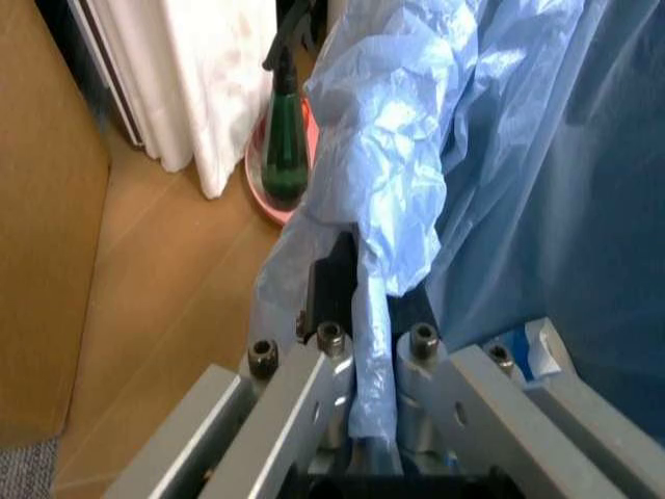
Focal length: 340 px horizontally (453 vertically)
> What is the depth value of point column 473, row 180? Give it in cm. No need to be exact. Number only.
19
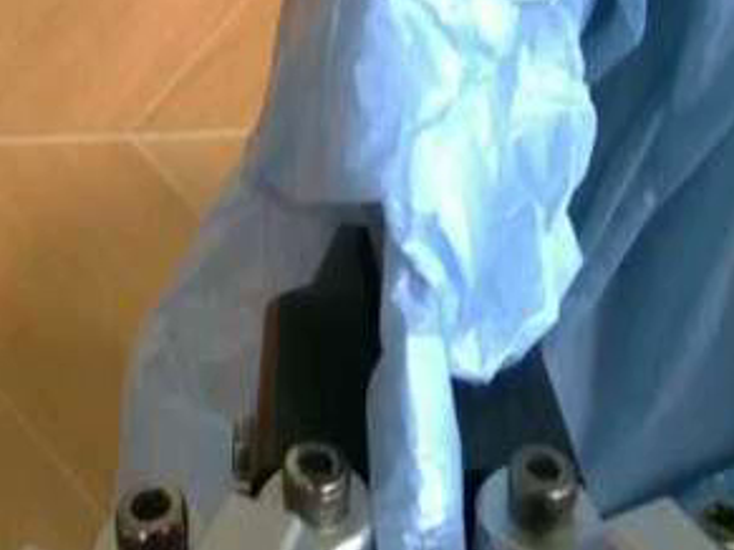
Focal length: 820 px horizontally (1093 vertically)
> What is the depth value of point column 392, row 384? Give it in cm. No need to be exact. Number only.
10
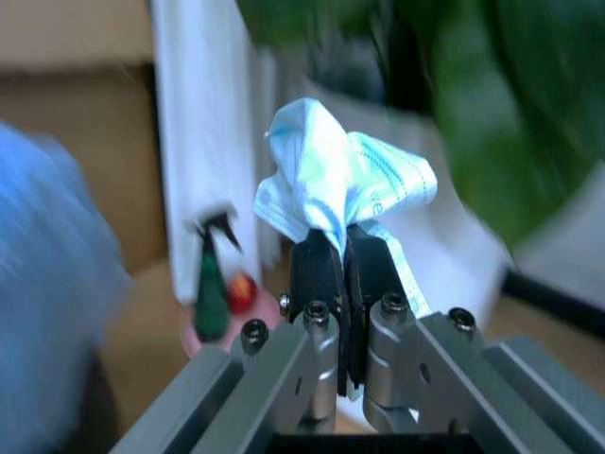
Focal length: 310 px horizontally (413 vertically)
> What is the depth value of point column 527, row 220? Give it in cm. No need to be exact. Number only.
27
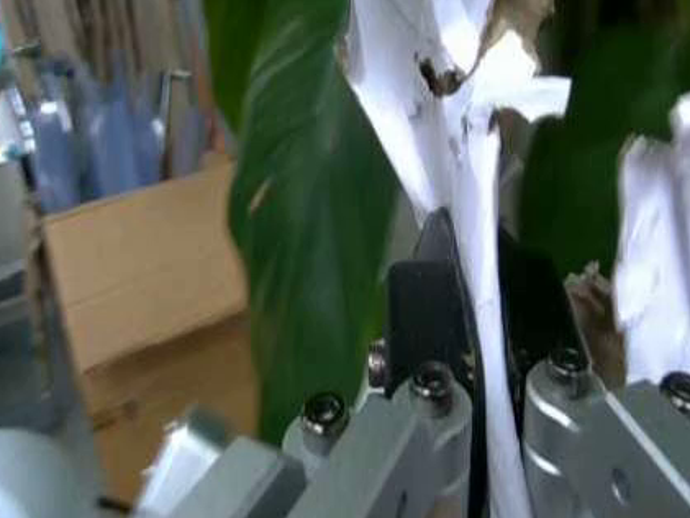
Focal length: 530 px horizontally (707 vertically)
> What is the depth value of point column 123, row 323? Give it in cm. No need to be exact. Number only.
80
